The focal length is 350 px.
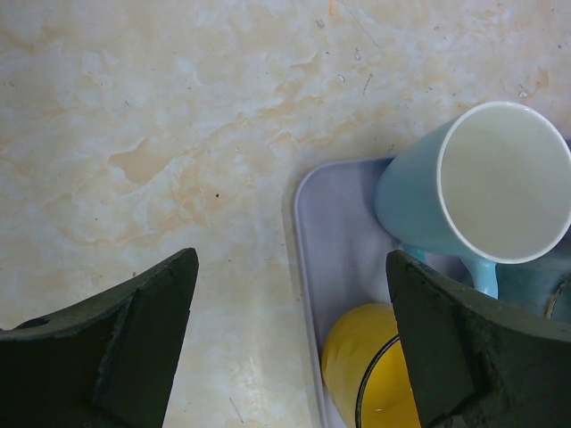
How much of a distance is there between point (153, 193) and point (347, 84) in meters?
0.170

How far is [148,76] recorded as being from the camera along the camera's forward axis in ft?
0.825

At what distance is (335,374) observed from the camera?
21.1 centimetres

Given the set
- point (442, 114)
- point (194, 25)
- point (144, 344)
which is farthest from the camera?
point (442, 114)

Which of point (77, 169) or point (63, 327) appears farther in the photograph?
point (77, 169)

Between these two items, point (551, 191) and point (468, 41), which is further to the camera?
point (468, 41)

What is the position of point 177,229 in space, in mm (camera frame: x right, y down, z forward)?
(-79, 11, 246)

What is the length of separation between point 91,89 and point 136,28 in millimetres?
56

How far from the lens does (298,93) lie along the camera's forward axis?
26.9 centimetres

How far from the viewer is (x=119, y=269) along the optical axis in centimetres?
23.8

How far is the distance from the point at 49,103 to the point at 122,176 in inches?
2.78

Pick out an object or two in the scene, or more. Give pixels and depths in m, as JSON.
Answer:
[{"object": "yellow cup", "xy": [366, 366], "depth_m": 0.173}]

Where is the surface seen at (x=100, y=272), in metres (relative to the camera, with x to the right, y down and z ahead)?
(-0.129, 0.039, 0.235)

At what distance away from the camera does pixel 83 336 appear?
7.0 centimetres

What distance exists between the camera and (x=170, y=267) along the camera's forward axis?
4.73 inches

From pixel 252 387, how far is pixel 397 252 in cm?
16.7

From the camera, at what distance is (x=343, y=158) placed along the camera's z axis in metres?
0.271

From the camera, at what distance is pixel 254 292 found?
252 millimetres
